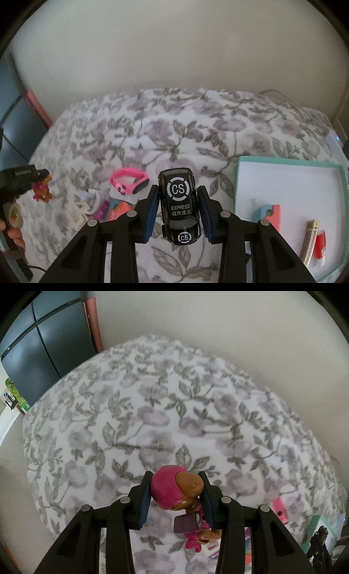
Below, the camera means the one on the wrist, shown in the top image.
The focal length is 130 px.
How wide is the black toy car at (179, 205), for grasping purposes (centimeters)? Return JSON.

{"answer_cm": 2.9}

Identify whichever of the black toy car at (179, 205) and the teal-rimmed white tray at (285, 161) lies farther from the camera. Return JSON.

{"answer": "teal-rimmed white tray"}

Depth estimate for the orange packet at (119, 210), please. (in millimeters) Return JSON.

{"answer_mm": 180}

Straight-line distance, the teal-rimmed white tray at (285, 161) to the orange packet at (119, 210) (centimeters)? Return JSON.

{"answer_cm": 28.0}

